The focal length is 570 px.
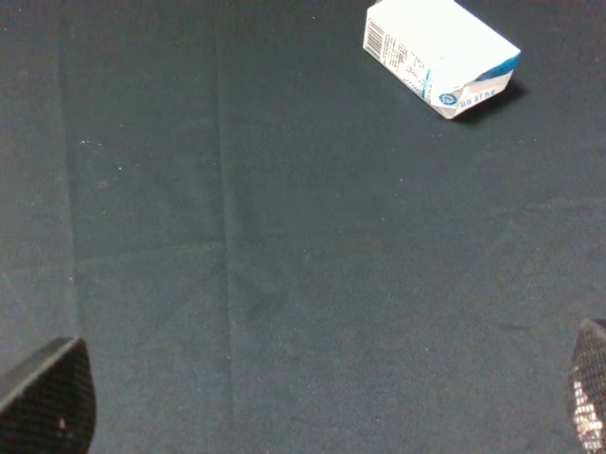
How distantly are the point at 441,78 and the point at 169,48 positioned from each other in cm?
23.8

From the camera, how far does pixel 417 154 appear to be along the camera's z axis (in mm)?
445

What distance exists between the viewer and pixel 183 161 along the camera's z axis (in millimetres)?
443

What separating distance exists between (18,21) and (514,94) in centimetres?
44.4

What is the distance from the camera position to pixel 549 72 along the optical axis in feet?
1.61

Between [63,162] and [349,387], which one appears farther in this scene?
[63,162]

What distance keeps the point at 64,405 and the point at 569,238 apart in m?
0.38

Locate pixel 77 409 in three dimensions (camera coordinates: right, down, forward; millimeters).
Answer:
(-43, 35, 111)

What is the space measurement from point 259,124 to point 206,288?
0.15 m

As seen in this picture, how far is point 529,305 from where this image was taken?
0.38m

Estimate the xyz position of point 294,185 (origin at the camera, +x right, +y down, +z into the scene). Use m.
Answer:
(-0.005, -0.028, 0.430)

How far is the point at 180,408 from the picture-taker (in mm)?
344

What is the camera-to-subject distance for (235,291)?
384mm

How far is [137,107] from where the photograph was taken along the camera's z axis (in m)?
0.47

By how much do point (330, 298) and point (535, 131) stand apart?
0.714 feet

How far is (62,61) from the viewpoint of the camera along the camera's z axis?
1.645 ft

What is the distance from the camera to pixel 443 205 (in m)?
0.42

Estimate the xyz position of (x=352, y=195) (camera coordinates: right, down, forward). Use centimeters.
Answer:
(3.7, -2.1, 42.5)

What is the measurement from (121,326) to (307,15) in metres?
0.33
